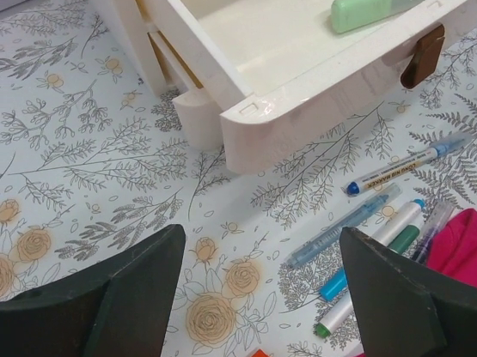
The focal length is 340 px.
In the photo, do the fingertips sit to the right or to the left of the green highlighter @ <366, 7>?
Left.

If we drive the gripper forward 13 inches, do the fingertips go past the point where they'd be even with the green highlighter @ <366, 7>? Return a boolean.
True

